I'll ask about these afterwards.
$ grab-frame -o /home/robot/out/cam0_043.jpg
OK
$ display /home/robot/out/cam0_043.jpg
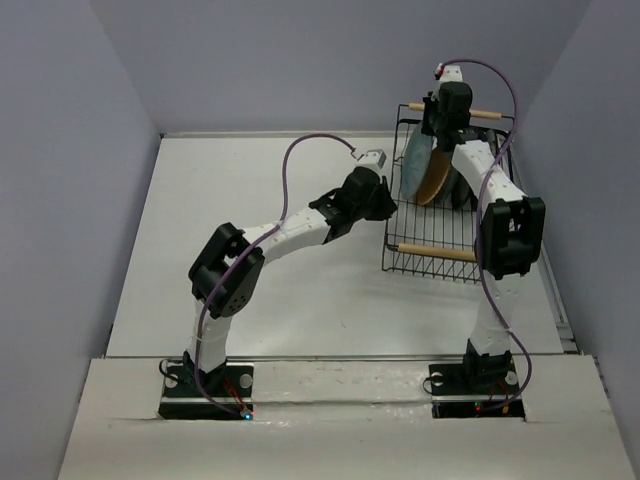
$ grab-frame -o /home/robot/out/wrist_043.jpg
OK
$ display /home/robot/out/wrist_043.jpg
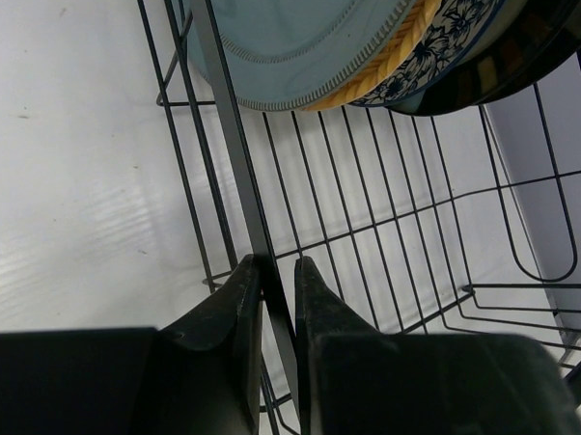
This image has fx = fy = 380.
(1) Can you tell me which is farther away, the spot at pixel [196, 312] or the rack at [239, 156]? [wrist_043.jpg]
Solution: The rack at [239, 156], I'd say.
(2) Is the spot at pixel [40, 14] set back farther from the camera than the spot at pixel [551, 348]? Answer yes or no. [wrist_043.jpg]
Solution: no
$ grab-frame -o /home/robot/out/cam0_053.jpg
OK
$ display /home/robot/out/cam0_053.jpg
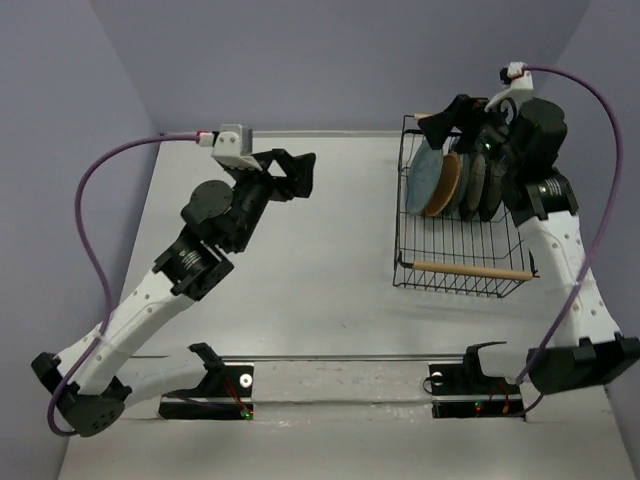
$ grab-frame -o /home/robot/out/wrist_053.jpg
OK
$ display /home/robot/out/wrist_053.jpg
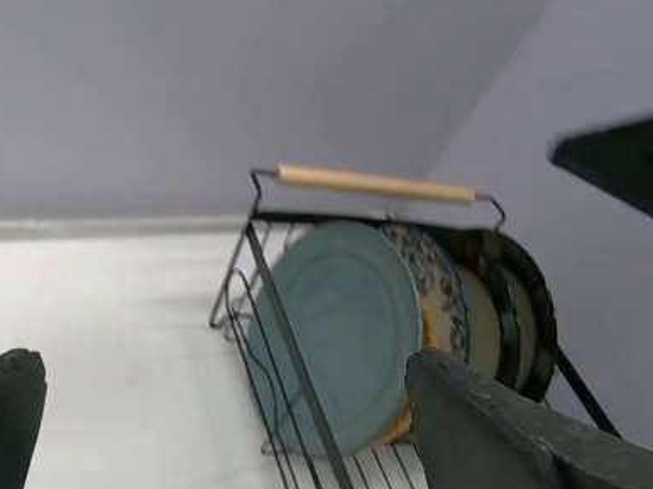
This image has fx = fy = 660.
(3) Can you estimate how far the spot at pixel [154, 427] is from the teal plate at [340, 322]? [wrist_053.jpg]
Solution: Just about 20 cm.
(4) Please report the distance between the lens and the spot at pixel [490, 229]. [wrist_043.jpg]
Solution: It's 44 cm away.
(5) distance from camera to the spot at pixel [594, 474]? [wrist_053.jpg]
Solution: About 8 cm.
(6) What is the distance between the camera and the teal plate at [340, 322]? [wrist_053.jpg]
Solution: About 58 cm.
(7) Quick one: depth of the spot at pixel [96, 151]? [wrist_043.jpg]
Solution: Around 24 cm.
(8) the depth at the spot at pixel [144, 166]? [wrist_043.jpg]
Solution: About 25 cm.
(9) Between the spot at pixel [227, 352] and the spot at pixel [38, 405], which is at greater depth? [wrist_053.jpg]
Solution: The spot at pixel [227, 352], by depth.
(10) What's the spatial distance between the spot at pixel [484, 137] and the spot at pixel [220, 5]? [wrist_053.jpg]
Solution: Estimated: 43 cm.
